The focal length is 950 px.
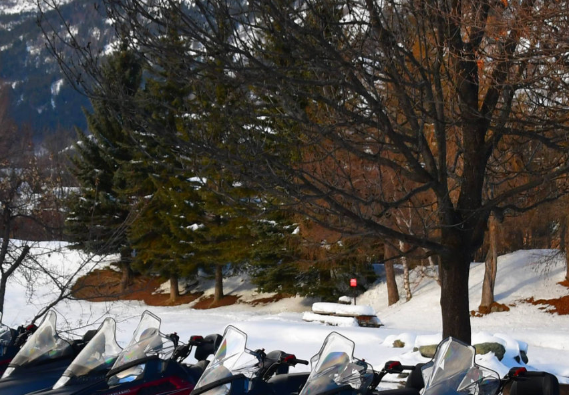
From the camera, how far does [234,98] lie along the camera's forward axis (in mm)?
8373

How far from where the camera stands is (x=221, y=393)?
6.76 m

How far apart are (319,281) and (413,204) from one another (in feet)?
79.3

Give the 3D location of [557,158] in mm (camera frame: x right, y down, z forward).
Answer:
(2339, -316, 8727)

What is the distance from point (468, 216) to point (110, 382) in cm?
348

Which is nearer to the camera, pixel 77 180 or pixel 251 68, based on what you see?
pixel 251 68

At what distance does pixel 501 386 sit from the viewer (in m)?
5.99

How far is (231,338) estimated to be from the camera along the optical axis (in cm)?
721

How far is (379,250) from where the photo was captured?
29.0m

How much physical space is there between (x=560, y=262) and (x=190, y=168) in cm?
2856

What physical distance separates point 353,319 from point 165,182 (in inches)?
385

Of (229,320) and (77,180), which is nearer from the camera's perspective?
(229,320)

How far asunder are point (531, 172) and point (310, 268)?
79.6 ft

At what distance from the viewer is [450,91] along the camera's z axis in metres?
9.50

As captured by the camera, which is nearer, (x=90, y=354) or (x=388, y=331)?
(x=90, y=354)

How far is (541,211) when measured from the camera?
92.6 ft

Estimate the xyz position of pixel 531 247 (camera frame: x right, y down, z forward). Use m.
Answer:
(11.45, 2.43, 46.69)

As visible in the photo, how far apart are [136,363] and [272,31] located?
2.91 metres

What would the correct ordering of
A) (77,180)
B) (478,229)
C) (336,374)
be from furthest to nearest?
(77,180) → (478,229) → (336,374)

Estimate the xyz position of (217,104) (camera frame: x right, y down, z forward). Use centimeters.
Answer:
(-58, -79, 824)

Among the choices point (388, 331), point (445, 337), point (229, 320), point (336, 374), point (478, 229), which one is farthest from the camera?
point (229, 320)

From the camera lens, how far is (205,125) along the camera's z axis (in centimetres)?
920

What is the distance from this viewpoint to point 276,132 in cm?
1045
